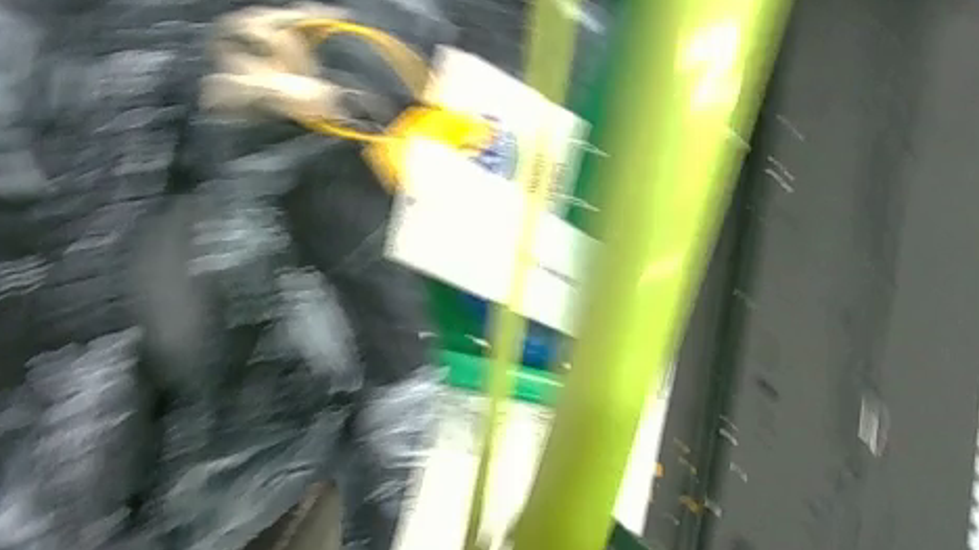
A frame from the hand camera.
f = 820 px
Estimate the straight-line distance from the gripper tips to the paper tag at (454,228). [cm]

16 cm

